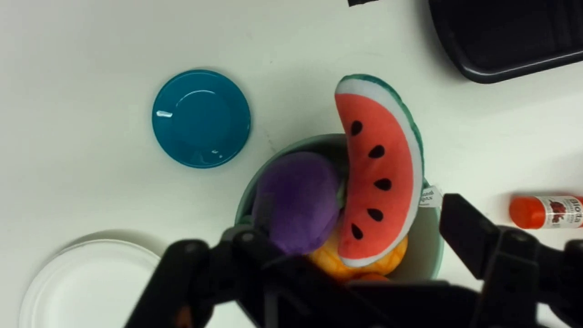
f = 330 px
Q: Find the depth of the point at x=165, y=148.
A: The depth is 341 mm.
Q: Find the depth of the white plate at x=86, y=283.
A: The depth is 350 mm.
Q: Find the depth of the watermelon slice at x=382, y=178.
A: The depth is 211 mm.
